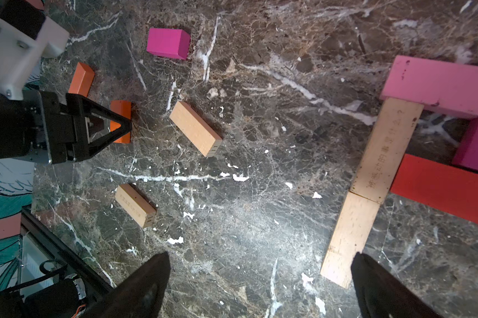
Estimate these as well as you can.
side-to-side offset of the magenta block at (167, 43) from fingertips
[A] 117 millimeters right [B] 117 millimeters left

[B]

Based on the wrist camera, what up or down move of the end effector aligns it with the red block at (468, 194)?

10 millimeters up

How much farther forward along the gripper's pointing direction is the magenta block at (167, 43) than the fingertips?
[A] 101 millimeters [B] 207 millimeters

[B]

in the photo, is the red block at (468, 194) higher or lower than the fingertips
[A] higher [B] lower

[A]

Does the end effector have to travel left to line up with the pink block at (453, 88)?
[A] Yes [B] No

[B]

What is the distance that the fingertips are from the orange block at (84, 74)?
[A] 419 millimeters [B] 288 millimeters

[A]

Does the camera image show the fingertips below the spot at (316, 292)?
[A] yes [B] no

[B]

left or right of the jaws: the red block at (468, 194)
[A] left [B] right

[B]

